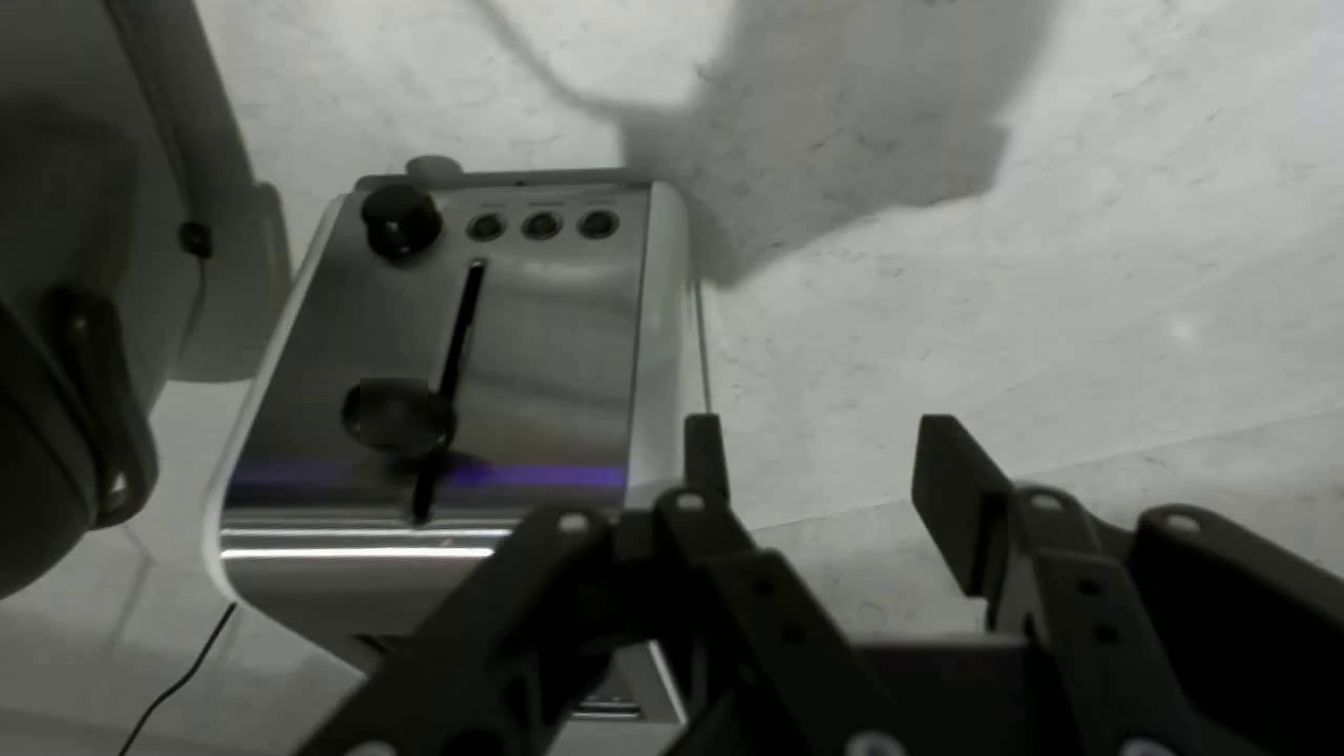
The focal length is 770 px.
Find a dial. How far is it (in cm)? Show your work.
Location: (400, 222)
Edge pixels: (384, 187), (416, 256)
Size in the image = √((416 - 384)² + (256 - 187)²) = 76 px
True size ≈ 2.8 cm
Depth = focal length × true size / size in the image = 770 × 2.8 / 76 = 28.4 cm
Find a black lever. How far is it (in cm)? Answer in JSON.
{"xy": [398, 419], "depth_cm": 22.0}
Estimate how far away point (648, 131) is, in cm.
32.1
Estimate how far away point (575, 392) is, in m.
0.254
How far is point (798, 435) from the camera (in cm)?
52.1
